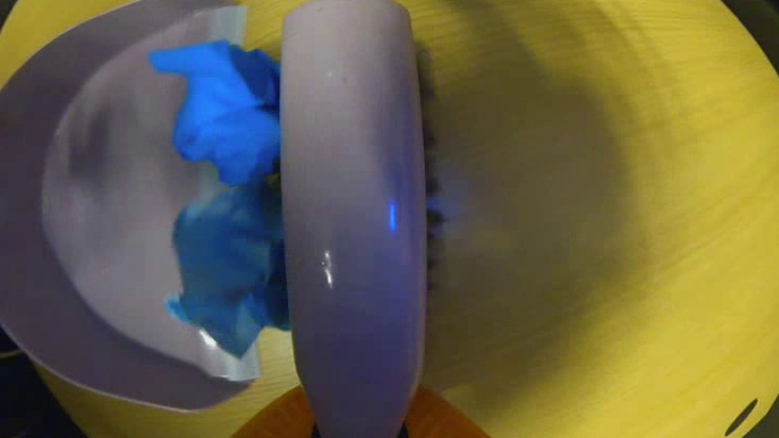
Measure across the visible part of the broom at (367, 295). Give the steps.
Real size ≈ 3.6 cm
Edge pixels: (289, 299), (425, 293)
Size in the image = √((425 − 289)² + (299 − 293)²) = 136 px
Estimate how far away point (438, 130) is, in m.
0.111
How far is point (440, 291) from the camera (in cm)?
12.5
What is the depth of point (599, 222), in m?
0.109
